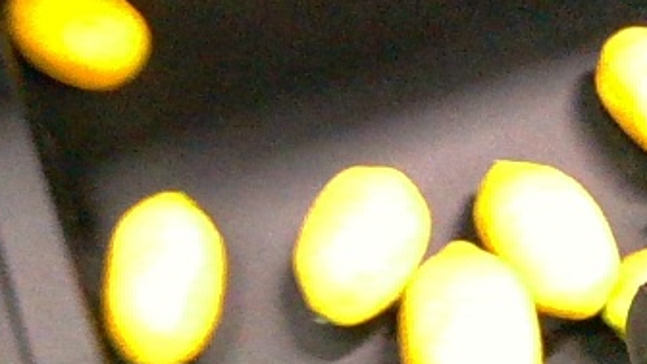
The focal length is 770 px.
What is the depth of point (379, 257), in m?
0.335
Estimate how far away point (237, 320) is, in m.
0.368
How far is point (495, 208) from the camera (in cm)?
36.2
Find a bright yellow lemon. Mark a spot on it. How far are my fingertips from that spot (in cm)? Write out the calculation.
Where the fingertips would meet: at (309, 305), depth ≈ 10.0 cm
Bright yellow lemon: at (470, 345), depth ≈ 30.5 cm
Forward = object depth - fingertip depth = 30.5 - 10.0 = 20.5 cm
Right of the fingertips ≈ 8.1 cm
Down from the fingertips ≈ 6.3 cm
Total distance = √(forward² + right² + down²) = √(20.5² + 8.1² + 6.3²) = 22.9 cm
